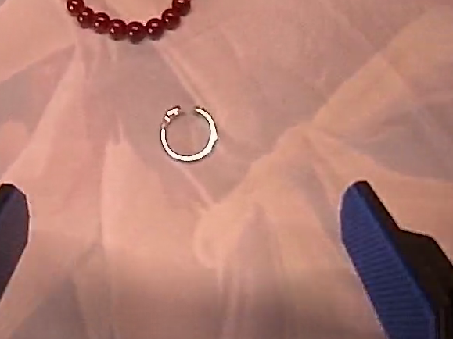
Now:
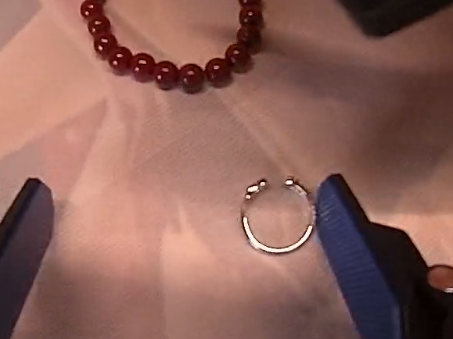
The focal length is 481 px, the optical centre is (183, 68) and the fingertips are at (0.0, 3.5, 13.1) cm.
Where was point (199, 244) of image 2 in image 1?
[131, 152]
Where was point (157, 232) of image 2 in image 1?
[102, 143]
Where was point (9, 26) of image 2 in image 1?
out of view
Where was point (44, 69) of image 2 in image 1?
[30, 22]
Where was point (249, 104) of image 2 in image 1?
[176, 52]
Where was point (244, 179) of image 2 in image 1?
[166, 105]
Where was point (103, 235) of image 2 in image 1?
[64, 143]
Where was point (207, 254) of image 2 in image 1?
[136, 159]
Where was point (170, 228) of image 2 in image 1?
[111, 140]
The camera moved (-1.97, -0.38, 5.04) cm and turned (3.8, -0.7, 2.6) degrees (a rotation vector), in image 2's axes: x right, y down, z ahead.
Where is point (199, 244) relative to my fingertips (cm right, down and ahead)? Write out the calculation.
In image 1: (131, 152)
Lens distortion: small
With the camera's turn undone = (131, 152) rotated by (-3.8, 0.7, -2.6) degrees = (141, 187)
Shift in x = 141 − 199 = -58 px
Pixels from centre = 141 − 183 = -42 px
Depth = (focal length × move right − pixels from centre × move ahead) ÷ shift = (481 × (-1.97) − (-42) × 5.04) ÷ (-58) = (-947.57 − (-211.68)) ÷ (-58) = -735.89 ÷ (-58) = 12.7 cm
Right of the camera ≈ 0.5 cm
Down from the camera ≈ 4.9 cm
From the fingertips = (right, down, depth) − fingertips = (0.5, 4.9, 12.7) − (0.0, 3.5, 13.1) = (0.5, 1.4, -0.4) cm
Between the fingers? maybe
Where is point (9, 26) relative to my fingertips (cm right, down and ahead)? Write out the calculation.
In image 1: out of view, so can't triangulate
Depth by eye ≈ 16.3 cm
Right of the camera ≈ -6.2 cm
Down from the camera ≈ -1.5 cm
From the fingertips = (right, down, depth) − fingertips = (-6.2, -1.5, 16.3) − (0.0, 3.5, 13.1) = (-6.2, -5.0, 3.2) cm
Between the fingers? no
